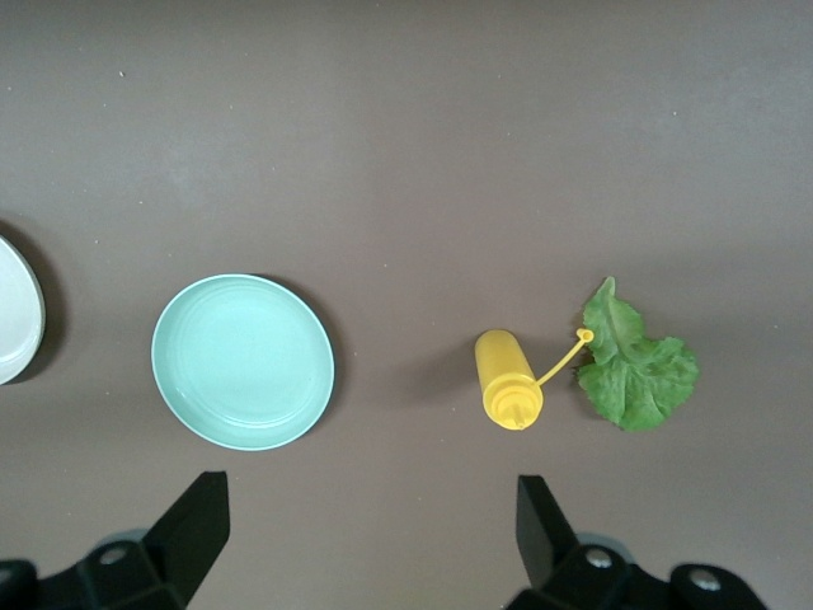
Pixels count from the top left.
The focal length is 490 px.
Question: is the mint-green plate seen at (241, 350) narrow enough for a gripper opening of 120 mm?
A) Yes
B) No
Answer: B

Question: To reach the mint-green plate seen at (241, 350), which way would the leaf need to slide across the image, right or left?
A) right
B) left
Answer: B

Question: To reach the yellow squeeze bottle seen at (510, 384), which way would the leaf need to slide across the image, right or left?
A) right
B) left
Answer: B

